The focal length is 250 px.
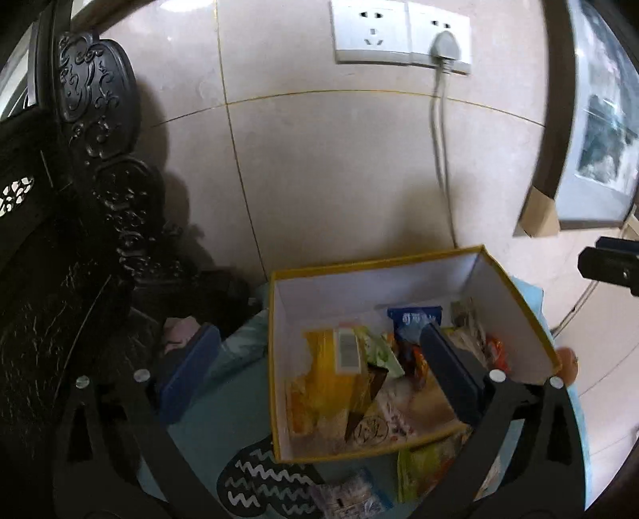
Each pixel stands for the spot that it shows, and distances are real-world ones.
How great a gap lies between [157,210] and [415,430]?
1.254 ft

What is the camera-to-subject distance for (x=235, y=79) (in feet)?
0.705

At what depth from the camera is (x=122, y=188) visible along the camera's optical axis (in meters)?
0.204

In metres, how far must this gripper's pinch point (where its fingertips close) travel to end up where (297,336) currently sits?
0.234

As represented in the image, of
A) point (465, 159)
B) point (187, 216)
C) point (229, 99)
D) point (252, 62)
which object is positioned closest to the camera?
point (252, 62)

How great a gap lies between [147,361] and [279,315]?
8.49 inches

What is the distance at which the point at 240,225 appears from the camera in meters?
0.345

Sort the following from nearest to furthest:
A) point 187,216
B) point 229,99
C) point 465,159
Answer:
point 229,99 < point 465,159 < point 187,216

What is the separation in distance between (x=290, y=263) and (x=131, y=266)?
0.252 meters

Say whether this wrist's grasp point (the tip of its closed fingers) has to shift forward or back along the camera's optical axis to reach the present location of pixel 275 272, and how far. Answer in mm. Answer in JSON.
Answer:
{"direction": "forward", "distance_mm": 183}

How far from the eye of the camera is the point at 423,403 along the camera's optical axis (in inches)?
8.74

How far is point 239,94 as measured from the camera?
0.228 m

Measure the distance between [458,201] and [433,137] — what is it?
111 millimetres

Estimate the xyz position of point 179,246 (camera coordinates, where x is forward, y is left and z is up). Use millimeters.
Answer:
(270, 174, 10)

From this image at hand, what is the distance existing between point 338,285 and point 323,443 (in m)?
0.207

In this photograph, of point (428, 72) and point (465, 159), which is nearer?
point (428, 72)

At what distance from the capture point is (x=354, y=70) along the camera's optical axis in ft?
0.707

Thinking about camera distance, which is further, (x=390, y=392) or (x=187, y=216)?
(x=187, y=216)

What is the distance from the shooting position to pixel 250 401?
28.0 centimetres

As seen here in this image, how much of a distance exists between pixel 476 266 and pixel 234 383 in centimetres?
40.7

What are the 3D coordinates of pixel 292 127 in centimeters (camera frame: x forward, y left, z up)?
(26.0, 3.2, 14.8)

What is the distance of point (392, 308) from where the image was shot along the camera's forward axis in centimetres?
37.6

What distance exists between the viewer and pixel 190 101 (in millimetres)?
224

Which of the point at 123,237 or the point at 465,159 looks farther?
the point at 465,159

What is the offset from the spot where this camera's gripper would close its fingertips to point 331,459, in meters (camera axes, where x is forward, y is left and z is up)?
(0.013, -0.010, -0.127)

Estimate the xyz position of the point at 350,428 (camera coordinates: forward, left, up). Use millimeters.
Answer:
(222, -35, -194)

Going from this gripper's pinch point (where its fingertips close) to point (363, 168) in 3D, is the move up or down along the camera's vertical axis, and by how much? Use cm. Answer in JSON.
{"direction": "up", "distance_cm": 14.4}
